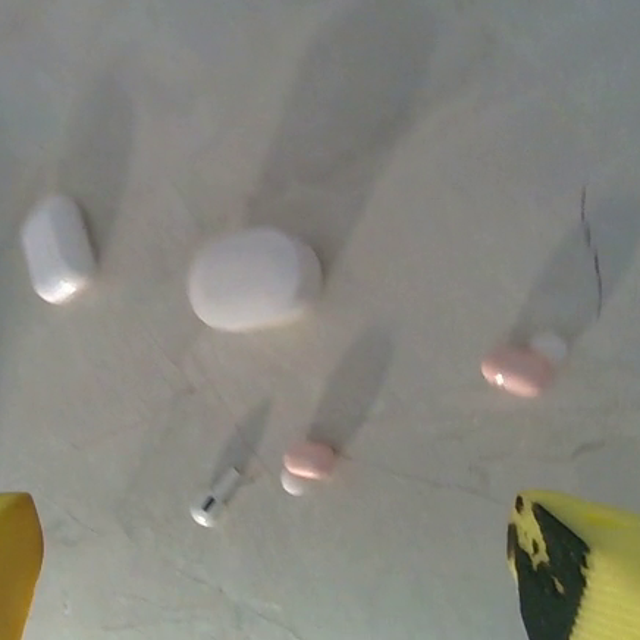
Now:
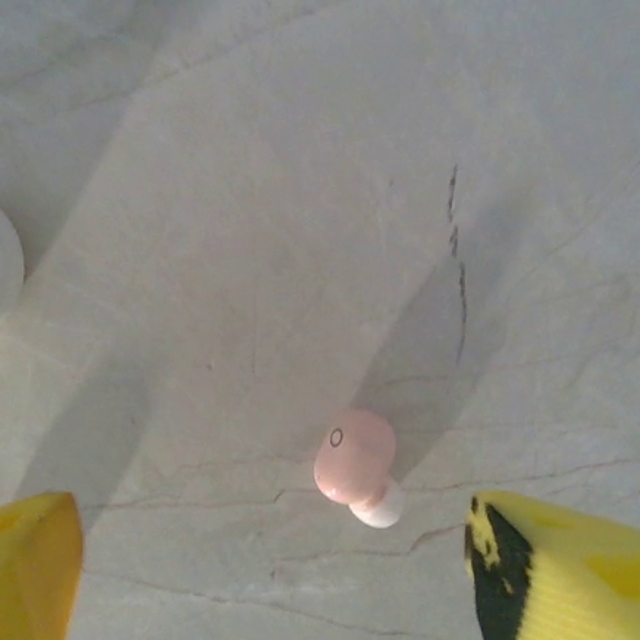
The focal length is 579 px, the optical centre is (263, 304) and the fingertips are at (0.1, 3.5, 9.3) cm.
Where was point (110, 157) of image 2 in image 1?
[367, 212]
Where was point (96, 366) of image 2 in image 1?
[359, 333]
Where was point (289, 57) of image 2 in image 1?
[468, 139]
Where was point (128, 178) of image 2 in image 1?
[376, 222]
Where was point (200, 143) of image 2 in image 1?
[416, 197]
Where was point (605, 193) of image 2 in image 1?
out of view
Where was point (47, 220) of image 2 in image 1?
[333, 251]
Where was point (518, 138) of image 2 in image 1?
[630, 161]
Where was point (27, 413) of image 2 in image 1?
[322, 361]
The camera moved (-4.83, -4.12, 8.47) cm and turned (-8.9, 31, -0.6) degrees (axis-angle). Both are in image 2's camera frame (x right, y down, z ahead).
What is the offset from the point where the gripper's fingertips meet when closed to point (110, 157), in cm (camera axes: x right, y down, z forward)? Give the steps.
Same point in image 1: (367, 212)
Lens distortion: small
Without the rotation = (367, 212) rotated by (8.9, -31, 0.6) degrees = (42, 106)
Parallax in x = 42 - 110 = -68 px
Pixels from centre = 42 - 263 = -221 px
Depth = (focal length * move right - pixels from centre * move ahead) / parallax = (579 * (-4.83) - (-221) * 8.47) / (-68) = (-2796.57 - (-1871.87)) / (-68) = -924.7 / (-68) = 13.6 cm
Right of the camera = (x - centre x) * depth / focal length = (110 - 263) * 13.6 / 579 = -3.6 cm
Down from the camera = (y - centre y) * depth / focal length = (157 - 304) * 13.6 / 579 = -3.5 cm
From the fingertips = (right, down, depth) - fingertips = (-3.6, -3.5, 13.6) - (0.1, 3.5, 9.3) = (-3.7, -7.0, 4.3) cm
Between the fingers? no
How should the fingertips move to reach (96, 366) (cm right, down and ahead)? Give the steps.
Same point in image 1: (359, 333)
Lens distortion: small
Without the rotation = (359, 333) rotated by (8.9, -31, 0.6) degrees = (33, 239)
Parallax in y = 239 - 366 = -127 px
Pixels from centre = 239 - 304 = -65 px
Depth = (focal length * move down - pixels from centre * move ahead) / parallax = (579 * (-4.12) - (-65) * 8.47) / (-127) = (-2385.48 - (-550.55)) / (-127) = -1834.93 / (-127) = 14.4 cm
Right of the camera = (x - centre x) * depth / focal length = (96 - 263) * 14.4 / 579 = -4.2 cm
Down from the camera = (y - centre y) * depth / focal length = (366 - 304) * 14.4 / 579 = 1.5 cm
From the fingertips = (right, down, depth) - fingertips = (-4.2, 1.5, 14.4) - (0.1, 3.5, 9.3) = (-4.3, -2.0, 5.1) cm
Between the fingers? no
